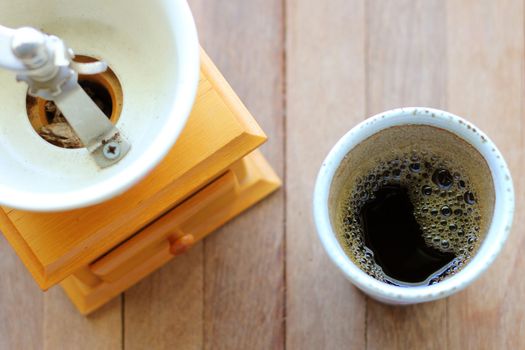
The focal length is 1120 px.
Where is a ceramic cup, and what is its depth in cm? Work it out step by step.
Location: (487, 241)
Endpoints: (317, 231), (511, 179)
Size in pixels = sqrt((511 - 317)^2 + (231 - 179)^2) = 201 px
Actual size: about 8.2 cm
Depth = focal length * actual size / size in pixels = 1120 * 8.2 / 201 = 45.7 cm
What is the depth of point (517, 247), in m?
0.570
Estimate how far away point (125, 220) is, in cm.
48.5
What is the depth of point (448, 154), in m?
0.489
